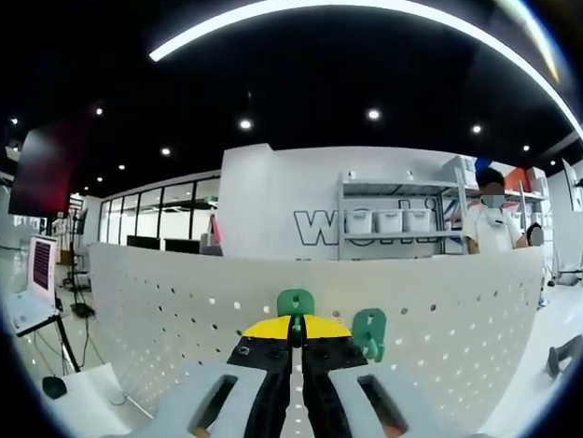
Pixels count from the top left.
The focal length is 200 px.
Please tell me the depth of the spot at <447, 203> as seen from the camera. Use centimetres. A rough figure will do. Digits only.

219

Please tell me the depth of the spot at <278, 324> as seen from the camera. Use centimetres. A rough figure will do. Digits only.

10

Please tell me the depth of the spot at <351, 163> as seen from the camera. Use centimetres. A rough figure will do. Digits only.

258

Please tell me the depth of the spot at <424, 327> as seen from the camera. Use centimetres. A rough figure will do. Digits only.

11

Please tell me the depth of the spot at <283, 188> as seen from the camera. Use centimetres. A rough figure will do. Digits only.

272

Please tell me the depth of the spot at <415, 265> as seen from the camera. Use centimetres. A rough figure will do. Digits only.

12

